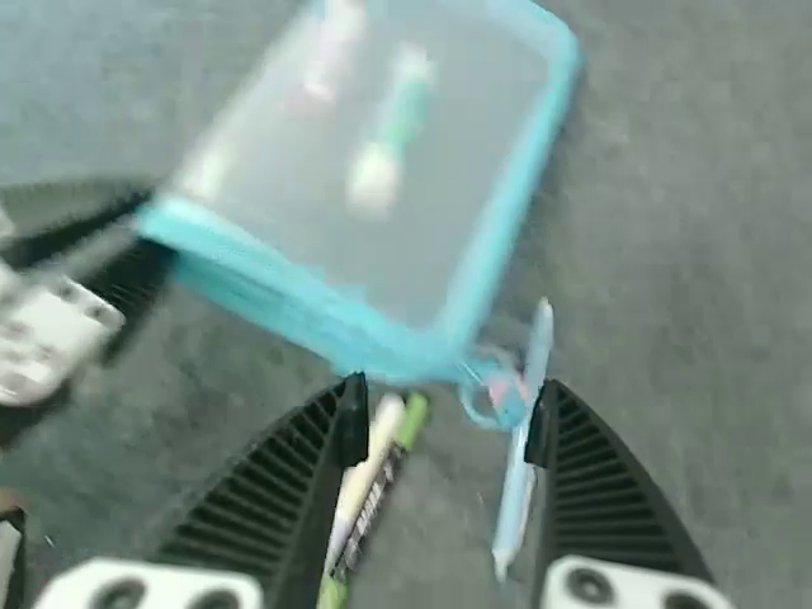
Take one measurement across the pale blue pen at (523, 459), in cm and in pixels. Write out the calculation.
Actual size ≈ 14.1 cm
Edges: (502, 580), (550, 305)
Size in pixels = √((550 − 502)² + (580 − 305)²) = 279 px
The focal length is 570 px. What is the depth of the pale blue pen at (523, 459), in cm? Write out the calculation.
Distance = focal length × actual size ÷ size in pixels = 570 × 14.1 ÷ 279 = 28.8 cm
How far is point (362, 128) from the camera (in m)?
0.27
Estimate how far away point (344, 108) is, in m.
0.27
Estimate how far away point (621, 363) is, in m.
0.30
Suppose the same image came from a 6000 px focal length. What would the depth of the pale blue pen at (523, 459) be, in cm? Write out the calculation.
Distance = focal length × actual size ÷ size in pixels = 6000 × 14.1 ÷ 279 = 303.2 cm
